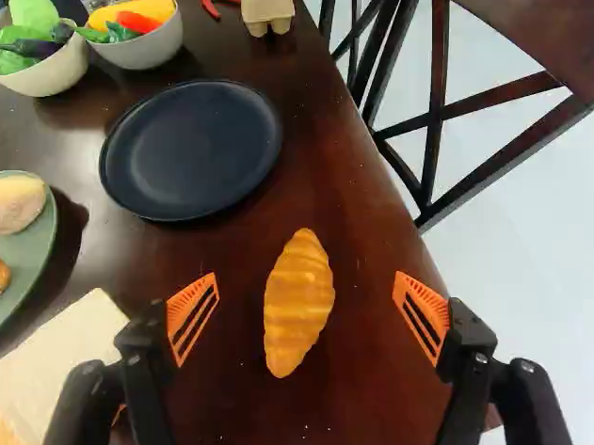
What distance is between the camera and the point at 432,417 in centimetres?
18.4

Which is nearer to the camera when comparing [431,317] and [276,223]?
[431,317]

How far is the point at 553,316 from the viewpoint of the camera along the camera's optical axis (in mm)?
811

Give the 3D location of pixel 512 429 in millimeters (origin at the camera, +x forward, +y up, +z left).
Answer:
(81, -87, -91)

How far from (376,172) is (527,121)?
1681 mm

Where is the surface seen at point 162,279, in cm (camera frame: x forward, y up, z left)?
(25.7, -6.6, 15.3)

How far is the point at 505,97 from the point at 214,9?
0.595 metres

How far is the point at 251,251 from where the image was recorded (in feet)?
0.871

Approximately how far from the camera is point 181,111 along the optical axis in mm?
372

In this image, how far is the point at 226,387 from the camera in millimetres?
206

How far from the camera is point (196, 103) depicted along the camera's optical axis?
1.236 ft

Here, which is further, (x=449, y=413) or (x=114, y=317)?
(x=114, y=317)

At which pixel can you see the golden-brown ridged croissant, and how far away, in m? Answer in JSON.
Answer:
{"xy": [298, 304], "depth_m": 0.194}

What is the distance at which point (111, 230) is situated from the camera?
29.0 cm

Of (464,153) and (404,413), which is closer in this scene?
(404,413)

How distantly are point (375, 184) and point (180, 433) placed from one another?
0.335 m

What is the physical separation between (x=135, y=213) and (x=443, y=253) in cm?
109.1

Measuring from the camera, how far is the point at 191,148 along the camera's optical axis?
0.337 metres
